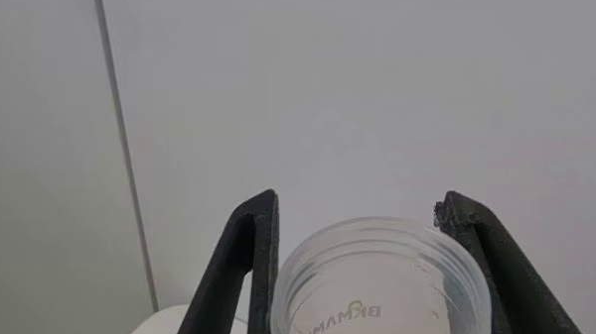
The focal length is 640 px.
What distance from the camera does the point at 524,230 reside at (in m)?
0.225

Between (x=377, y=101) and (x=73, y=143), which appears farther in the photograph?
(x=73, y=143)

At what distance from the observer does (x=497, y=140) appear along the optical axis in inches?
8.36

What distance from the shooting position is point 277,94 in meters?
0.250

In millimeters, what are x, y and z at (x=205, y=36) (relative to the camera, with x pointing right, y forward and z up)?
(-35, 252, 50)

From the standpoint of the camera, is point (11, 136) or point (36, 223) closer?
point (11, 136)

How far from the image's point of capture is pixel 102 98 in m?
0.302

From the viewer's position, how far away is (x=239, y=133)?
0.889ft

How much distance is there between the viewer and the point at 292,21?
22.9 cm

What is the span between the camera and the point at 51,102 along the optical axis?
1.060ft

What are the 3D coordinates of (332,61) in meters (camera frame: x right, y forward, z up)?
(0.012, 0.229, 0.036)

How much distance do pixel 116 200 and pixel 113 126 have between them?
0.169 ft

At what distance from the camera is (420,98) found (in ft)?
0.719

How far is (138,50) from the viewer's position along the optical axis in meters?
0.274

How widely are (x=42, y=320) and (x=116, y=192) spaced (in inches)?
8.48

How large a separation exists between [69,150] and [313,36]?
17.1cm

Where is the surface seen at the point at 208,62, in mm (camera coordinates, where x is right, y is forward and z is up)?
(-35, 259, 41)

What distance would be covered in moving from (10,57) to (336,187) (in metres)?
0.177

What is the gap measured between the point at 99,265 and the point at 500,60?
28.5 cm

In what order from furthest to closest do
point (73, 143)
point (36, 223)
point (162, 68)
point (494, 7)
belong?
1. point (36, 223)
2. point (73, 143)
3. point (162, 68)
4. point (494, 7)

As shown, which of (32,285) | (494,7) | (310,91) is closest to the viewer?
(494,7)

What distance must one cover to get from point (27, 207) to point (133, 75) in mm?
163

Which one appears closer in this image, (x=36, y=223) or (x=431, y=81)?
(x=431, y=81)
